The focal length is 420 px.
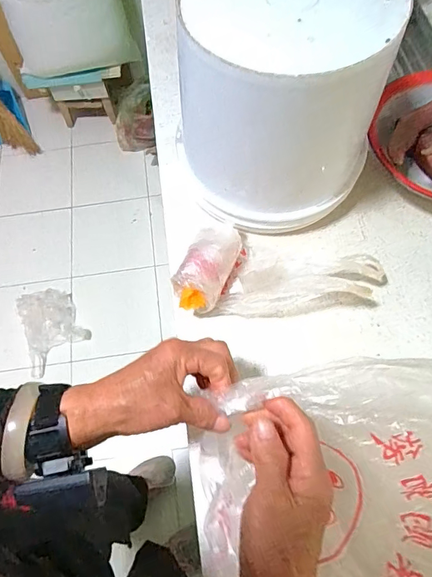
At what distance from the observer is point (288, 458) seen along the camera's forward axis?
342 millimetres

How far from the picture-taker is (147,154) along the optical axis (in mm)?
1660

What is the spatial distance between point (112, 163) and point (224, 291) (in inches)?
52.49

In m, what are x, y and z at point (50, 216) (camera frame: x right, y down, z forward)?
(-0.641, -0.278, 1.568)

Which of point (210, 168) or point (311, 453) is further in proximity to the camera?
point (210, 168)

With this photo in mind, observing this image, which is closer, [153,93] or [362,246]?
[362,246]

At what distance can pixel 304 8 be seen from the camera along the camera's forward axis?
38.6 cm

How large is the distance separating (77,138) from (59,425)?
1.626 m

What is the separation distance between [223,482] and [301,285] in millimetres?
236

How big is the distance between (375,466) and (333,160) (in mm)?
335

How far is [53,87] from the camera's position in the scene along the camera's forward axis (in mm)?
1507

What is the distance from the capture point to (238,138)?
1.527 feet

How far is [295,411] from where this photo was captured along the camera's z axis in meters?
0.352

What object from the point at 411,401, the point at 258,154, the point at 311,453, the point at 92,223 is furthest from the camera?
the point at 92,223

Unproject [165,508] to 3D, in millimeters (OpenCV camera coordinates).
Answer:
(-141, 608, 1199)

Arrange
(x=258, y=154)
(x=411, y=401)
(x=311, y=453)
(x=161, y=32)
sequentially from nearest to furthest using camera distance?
(x=311, y=453), (x=411, y=401), (x=258, y=154), (x=161, y=32)

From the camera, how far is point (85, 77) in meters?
1.499

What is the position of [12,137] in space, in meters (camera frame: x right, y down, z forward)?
(-0.841, -0.626, 1.645)

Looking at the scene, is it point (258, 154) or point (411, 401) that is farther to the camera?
point (258, 154)

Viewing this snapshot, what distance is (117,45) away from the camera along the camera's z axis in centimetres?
139.1

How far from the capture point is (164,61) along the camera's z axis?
2.367 ft

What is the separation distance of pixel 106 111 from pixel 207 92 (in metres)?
1.436

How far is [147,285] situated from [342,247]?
40.91 inches
